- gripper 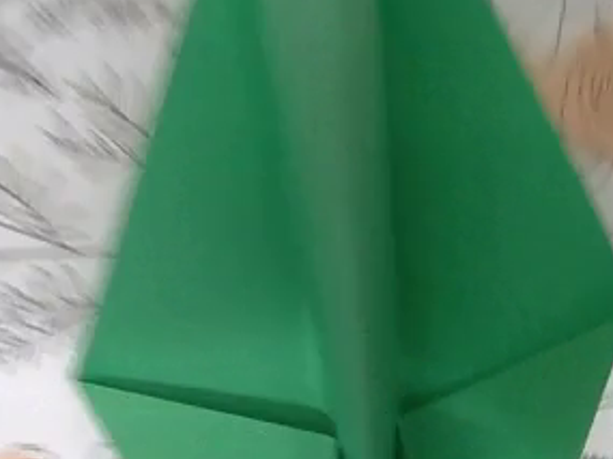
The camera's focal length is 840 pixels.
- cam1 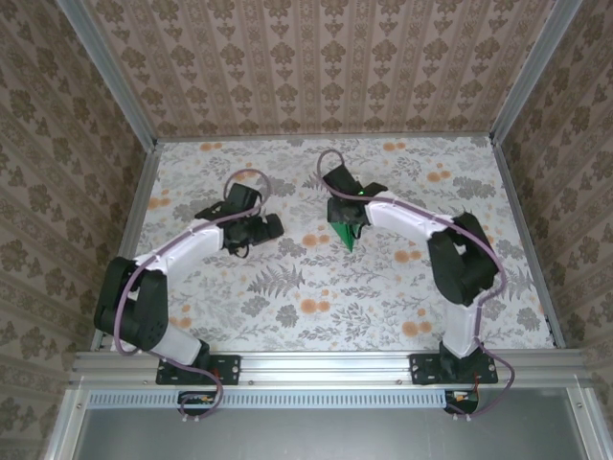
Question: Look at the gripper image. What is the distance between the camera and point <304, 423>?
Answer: The camera is 6.2 inches from point <304, 423>.

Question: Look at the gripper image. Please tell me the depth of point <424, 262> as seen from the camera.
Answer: 6.3 inches or so.

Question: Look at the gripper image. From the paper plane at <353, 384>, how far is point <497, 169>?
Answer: Around 2.0 inches, point to point.

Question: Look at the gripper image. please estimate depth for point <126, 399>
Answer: The depth is 6.4 inches.

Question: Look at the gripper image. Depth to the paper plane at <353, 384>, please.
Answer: 5.6 inches from the camera.

